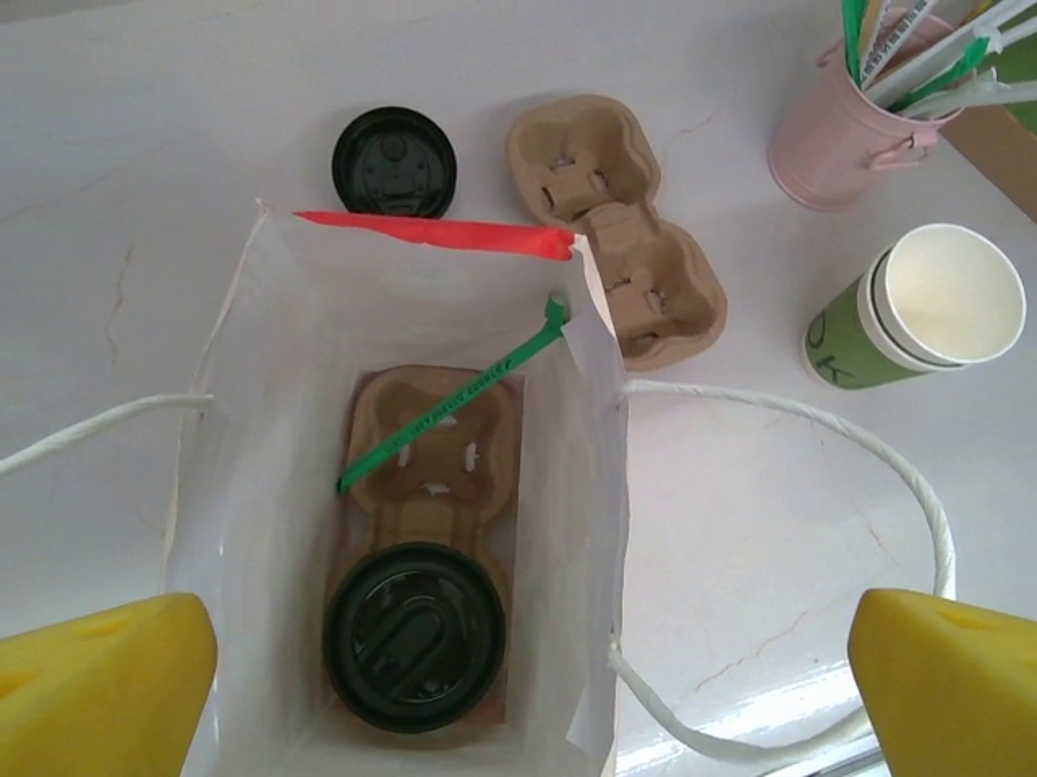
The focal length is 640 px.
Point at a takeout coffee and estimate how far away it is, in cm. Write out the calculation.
Position in the image: (413, 636)
Endpoints: (382, 551), (447, 724)
Span in pixels = √((447 − 382)² + (724 − 551)²) = 185 px
Real span ≈ 8.6 cm
Depth = focal length × real span ÷ span in pixels = 640 × 8.6 ÷ 185 = 29.8 cm
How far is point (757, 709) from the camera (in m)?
0.426
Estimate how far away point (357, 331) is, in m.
0.337
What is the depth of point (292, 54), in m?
0.523
